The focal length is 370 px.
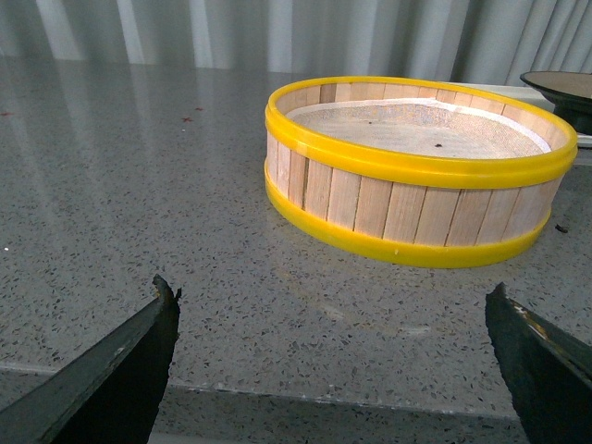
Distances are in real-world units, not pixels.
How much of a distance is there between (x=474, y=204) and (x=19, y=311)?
0.237 meters

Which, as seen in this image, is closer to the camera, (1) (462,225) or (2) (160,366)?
(2) (160,366)

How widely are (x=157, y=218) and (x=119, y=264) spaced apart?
0.168ft

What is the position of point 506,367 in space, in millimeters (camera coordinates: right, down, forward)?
(52, 35, 90)

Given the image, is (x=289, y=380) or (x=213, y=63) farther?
(x=213, y=63)

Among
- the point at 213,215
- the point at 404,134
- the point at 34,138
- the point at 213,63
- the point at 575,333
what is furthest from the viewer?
the point at 213,63

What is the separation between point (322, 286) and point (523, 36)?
2.394 ft

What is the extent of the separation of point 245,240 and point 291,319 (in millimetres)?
74

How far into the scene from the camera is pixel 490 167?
188 mm

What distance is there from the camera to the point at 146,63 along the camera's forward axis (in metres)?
0.738

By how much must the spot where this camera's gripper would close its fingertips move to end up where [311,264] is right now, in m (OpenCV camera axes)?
(0.000, 0.000, 0.117)

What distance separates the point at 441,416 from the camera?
144 millimetres

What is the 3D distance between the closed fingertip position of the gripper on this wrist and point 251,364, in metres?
0.074

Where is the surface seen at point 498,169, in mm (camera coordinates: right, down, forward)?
(104, -30, 189)

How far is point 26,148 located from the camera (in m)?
0.351

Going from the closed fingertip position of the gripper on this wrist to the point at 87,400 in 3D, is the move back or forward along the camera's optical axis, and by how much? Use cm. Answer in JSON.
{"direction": "back", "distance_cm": 3.9}

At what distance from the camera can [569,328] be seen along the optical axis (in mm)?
184

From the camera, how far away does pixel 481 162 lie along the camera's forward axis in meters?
0.189

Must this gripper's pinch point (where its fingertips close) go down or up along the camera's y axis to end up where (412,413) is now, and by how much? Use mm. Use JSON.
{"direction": "down", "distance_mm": 52}

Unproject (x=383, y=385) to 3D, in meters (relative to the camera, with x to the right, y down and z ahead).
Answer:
(0.036, 0.066, 0.153)

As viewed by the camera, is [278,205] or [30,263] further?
[278,205]

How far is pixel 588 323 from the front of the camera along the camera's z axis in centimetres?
18.8

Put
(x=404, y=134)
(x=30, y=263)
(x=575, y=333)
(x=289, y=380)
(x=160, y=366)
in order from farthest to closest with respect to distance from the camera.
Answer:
(x=404, y=134) → (x=30, y=263) → (x=575, y=333) → (x=289, y=380) → (x=160, y=366)

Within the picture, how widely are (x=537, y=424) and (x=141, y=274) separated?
0.615 ft

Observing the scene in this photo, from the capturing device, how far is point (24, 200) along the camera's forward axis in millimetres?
268

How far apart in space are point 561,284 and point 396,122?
214mm

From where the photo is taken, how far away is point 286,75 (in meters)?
0.724
